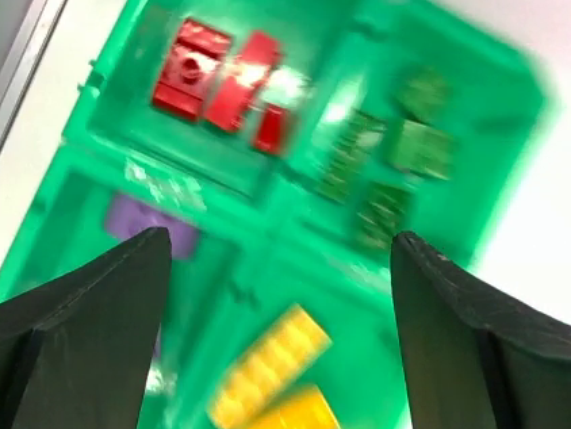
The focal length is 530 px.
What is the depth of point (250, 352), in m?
0.36
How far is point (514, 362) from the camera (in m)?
0.06
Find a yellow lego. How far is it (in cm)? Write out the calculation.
Location: (291, 345)
Opposite edges: (212, 420), (315, 322)
Apparent span = sqrt((315 - 212)^2 + (420 - 322)^2) = 142 px
Real span ≈ 9.4 cm
Depth = focal length * real span / apparent span = 530 * 9.4 / 142 = 35.1 cm
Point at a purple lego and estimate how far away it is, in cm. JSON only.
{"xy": [129, 217], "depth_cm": 33.0}
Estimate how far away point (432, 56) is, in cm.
36.7
